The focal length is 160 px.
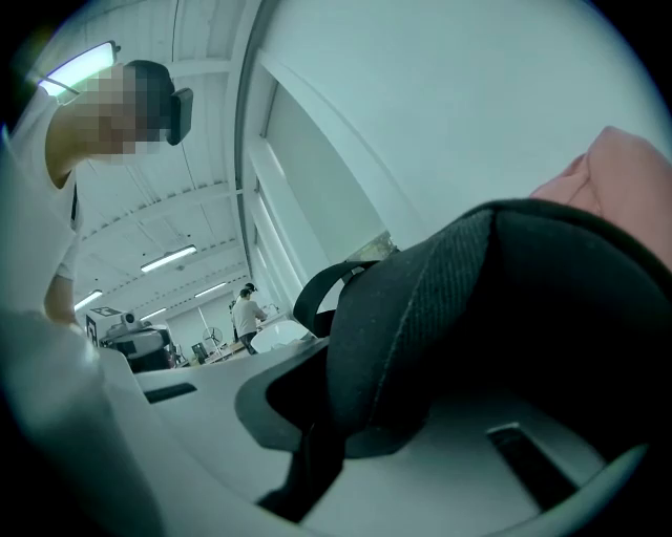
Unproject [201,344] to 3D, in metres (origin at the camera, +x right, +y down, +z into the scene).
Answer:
(-4.340, 2.527, 3.753)

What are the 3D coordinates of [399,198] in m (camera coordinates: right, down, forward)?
(0.171, -0.186, 0.410)

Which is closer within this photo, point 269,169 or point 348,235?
point 348,235

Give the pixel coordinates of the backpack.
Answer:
(567, 324)

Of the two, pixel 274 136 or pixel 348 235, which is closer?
pixel 348 235

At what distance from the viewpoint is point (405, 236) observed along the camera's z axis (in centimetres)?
43.3

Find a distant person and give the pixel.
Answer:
[250,312]

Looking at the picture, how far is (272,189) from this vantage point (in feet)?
4.033

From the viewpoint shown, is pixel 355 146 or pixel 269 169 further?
pixel 269 169

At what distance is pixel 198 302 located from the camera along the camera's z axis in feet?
12.765

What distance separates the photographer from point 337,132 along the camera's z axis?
0.467 metres

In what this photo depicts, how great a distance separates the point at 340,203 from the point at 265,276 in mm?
3546

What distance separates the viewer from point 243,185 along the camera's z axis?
195.8 cm

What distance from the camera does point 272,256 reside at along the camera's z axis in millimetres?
2039

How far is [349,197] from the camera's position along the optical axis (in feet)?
2.628

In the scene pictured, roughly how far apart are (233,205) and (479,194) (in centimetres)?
303.7

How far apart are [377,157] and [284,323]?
2279mm

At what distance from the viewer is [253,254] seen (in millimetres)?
3923

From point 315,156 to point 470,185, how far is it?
90.5cm
